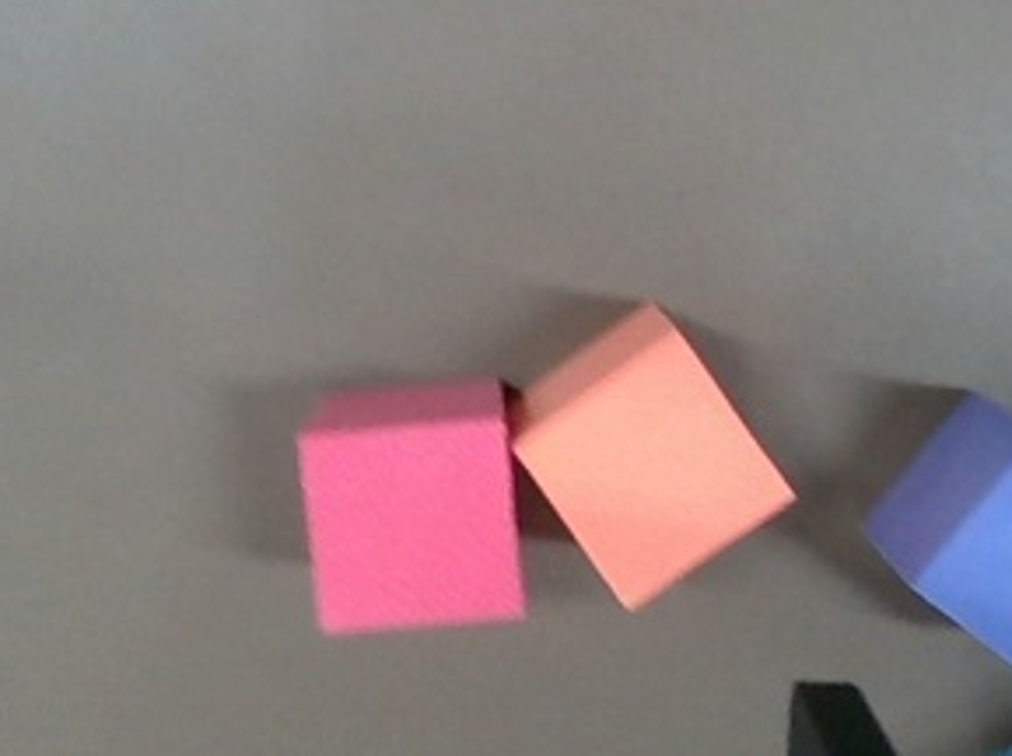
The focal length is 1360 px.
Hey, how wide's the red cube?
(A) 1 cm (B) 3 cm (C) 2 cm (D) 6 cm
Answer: (D) 6 cm
